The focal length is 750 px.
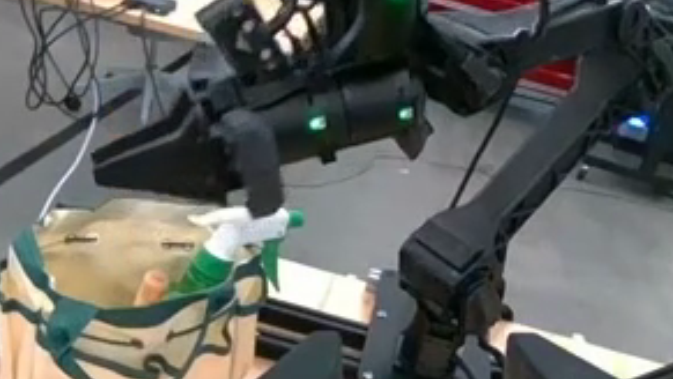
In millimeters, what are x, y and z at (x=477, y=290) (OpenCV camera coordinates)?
(121, 86, 632)

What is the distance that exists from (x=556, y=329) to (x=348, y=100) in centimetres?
223.5

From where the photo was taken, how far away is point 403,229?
296.1cm

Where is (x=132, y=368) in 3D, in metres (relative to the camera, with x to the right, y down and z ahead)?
(-0.141, 0.124, 0.514)

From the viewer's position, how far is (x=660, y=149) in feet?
12.775

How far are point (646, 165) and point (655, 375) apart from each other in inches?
141.14

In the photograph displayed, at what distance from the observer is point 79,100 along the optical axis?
324.4cm

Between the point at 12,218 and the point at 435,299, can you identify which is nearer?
the point at 435,299

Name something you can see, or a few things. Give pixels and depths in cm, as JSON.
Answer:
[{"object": "green sprayer", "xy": [232, 248], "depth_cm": 59.4}]

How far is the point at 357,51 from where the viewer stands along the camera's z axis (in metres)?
0.457

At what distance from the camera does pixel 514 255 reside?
9.643ft

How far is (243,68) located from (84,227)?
0.227m

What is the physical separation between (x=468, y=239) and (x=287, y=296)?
0.752 feet

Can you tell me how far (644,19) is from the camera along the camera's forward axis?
2.015ft

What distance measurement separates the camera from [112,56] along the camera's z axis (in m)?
3.602

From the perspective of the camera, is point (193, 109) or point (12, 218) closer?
point (193, 109)

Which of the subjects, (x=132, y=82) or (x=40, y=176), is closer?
(x=40, y=176)

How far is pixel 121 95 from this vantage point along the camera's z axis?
11.334ft
